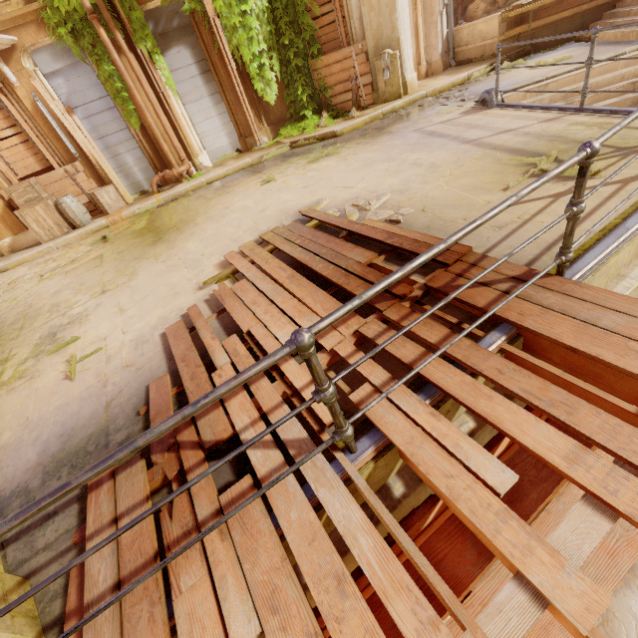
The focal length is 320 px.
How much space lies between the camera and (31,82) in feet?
26.9

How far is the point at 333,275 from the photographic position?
329 cm

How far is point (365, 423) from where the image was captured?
2047 mm

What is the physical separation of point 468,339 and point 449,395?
0.46 m

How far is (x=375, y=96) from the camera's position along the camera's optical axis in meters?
10.1

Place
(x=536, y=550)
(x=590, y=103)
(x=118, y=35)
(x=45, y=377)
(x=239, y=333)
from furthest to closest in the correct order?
(x=118, y=35)
(x=590, y=103)
(x=45, y=377)
(x=239, y=333)
(x=536, y=550)

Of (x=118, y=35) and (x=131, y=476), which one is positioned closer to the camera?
(x=131, y=476)

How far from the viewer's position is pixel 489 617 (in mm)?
1201

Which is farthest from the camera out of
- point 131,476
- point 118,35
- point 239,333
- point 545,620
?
point 118,35

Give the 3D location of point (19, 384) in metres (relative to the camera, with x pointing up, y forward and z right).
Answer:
(-0.77, 3.78, -3.55)

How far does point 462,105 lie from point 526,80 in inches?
68.5

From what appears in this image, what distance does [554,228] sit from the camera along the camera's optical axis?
2984 millimetres

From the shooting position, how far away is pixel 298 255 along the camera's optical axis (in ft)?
12.7

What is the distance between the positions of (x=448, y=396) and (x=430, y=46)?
44.2 ft

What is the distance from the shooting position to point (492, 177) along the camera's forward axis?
164 inches

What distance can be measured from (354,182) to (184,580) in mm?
5657

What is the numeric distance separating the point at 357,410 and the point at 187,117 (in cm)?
1124

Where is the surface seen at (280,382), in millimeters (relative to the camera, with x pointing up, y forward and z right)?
(-483, 2434, -293)

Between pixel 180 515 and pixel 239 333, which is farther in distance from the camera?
pixel 239 333

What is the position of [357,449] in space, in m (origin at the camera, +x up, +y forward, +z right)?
(-0.77, 1.88, 0.23)

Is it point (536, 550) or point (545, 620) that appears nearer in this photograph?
point (536, 550)

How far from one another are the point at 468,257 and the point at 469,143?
12.4 feet

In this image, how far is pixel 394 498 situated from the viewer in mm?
1948
